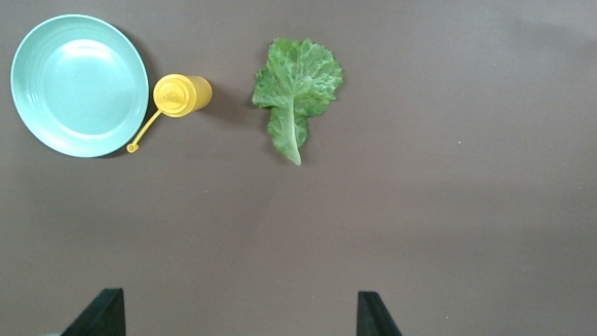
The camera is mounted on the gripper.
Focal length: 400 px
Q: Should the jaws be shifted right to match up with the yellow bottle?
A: No.
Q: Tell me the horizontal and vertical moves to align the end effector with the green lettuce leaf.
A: Right 5.7 centimetres / up 12.4 centimetres.
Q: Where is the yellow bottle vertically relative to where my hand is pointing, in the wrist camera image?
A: Up 9.4 centimetres.
